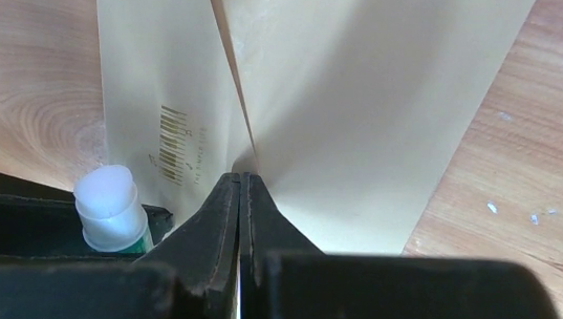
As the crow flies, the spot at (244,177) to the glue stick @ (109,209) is 40 mm.
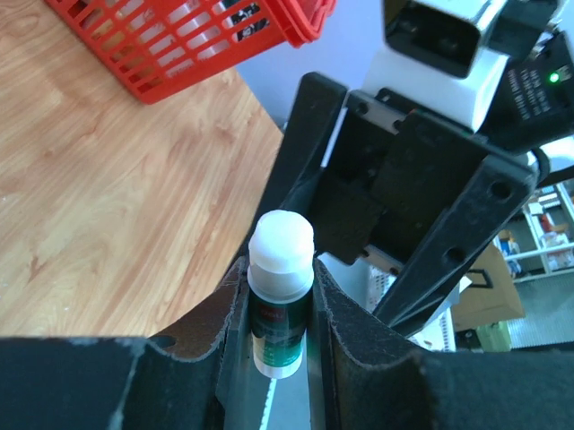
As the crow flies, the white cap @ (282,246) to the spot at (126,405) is 66 mm.
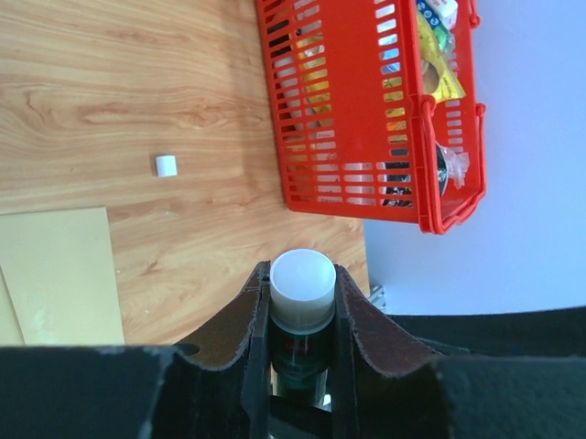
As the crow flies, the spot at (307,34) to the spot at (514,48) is 399 mm.
